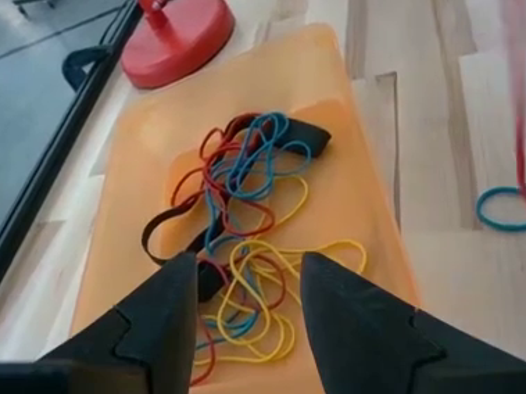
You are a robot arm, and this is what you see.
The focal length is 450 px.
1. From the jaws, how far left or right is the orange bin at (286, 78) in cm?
right 5.3 centimeters
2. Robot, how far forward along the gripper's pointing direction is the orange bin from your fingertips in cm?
28.6 centimeters
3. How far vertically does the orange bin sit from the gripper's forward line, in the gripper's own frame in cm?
up 1.7 centimeters
